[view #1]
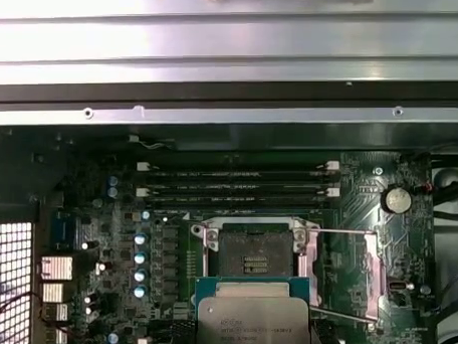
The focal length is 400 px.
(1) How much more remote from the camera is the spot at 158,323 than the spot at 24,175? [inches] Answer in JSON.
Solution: {"estimate_in": 3.1}
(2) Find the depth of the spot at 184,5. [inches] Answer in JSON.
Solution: {"estimate_in": 14.0}
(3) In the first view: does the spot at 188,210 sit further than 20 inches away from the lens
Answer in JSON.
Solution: {"estimate": false}
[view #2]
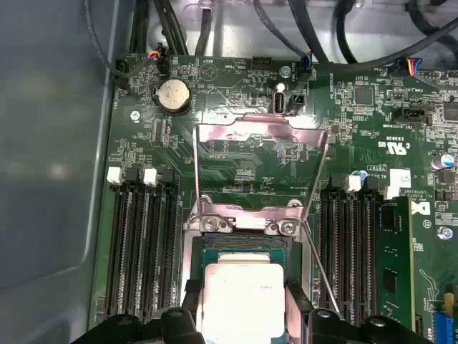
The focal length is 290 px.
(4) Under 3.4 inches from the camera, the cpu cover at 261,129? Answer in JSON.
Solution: {"estimate": false}
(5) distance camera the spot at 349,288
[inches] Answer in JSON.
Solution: {"estimate_in": 7.1}
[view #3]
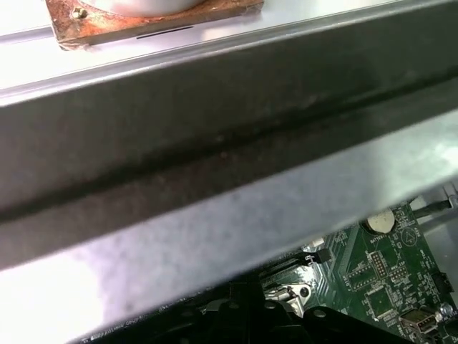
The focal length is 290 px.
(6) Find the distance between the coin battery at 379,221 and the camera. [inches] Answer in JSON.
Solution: {"estimate_in": 7.2}
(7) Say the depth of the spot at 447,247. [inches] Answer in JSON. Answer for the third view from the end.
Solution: {"estimate_in": 12.9}
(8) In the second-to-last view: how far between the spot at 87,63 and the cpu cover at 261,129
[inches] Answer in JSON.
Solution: {"estimate_in": 4.8}
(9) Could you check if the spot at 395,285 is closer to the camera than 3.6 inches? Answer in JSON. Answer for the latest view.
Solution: {"estimate": false}
